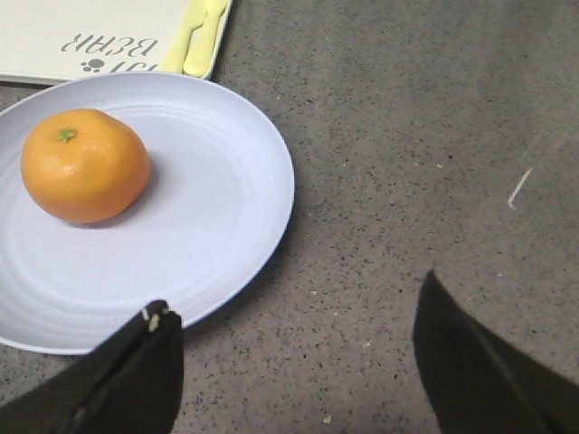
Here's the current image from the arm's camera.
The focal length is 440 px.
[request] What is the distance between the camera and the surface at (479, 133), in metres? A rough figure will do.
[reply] 0.37
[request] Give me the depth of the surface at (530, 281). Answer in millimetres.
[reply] 286
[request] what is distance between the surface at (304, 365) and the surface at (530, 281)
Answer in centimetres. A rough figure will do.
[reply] 16
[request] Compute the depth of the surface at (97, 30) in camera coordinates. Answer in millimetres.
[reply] 430
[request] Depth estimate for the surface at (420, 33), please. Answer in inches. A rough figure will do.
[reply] 18
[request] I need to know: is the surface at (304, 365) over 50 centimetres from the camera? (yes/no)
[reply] No
